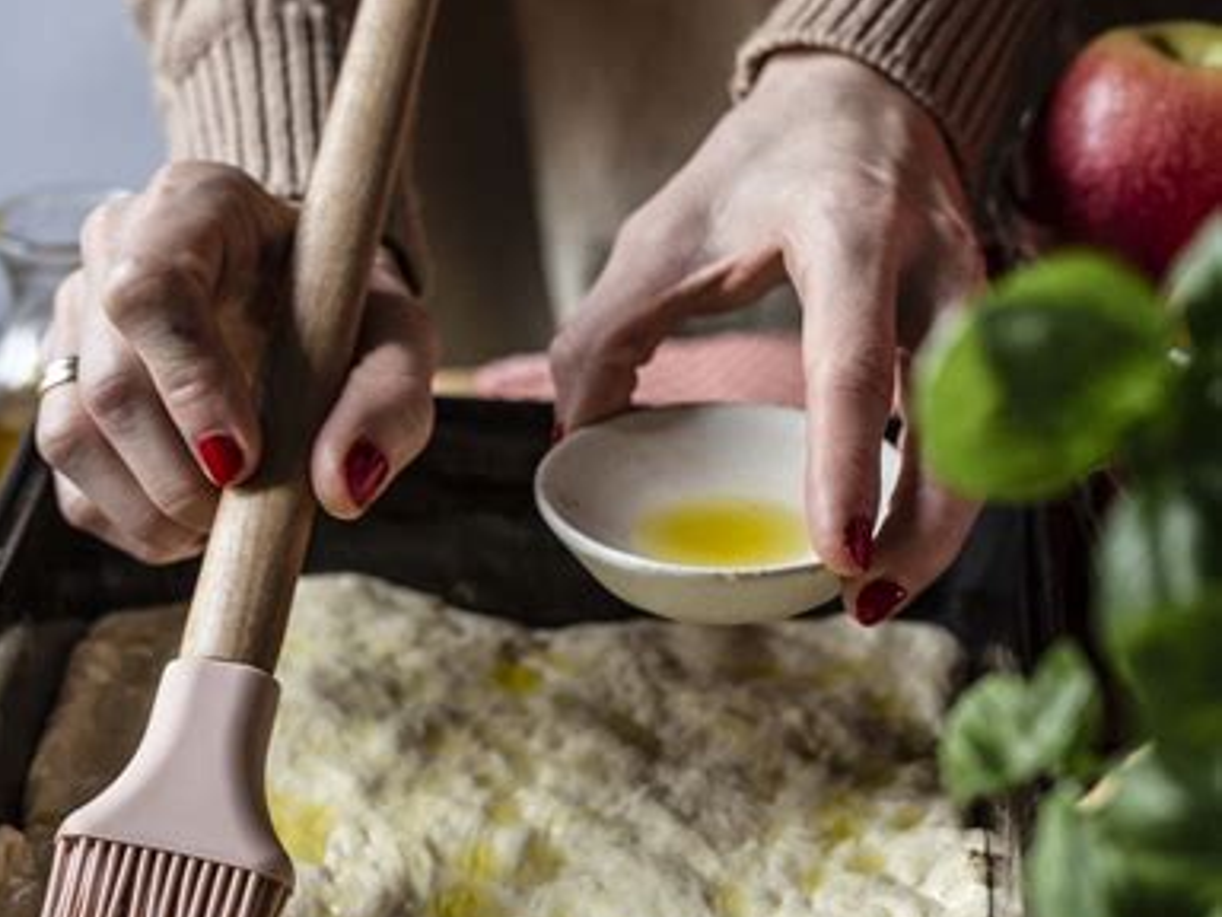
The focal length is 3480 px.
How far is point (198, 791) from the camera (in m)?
0.77
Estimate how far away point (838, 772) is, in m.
0.85
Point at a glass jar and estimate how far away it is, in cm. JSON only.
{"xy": [30, 307], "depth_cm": 103.8}
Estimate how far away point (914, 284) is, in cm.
84.9
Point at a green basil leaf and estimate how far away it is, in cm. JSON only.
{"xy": [1042, 377], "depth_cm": 54.6}
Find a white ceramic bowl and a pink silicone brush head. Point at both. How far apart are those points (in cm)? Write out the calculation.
White ceramic bowl: pixel (682, 472), depth ≈ 87.9 cm
Pink silicone brush head: pixel (170, 864), depth ≈ 75.9 cm
Gap in the image plane ≈ 15.5 cm
Depth gap = 87.9 - 75.9 = 12.0 cm
Straight-line distance = √(gap in the image plane² + depth gap²) = √(15.5² + 12.0²) = 19.6 cm
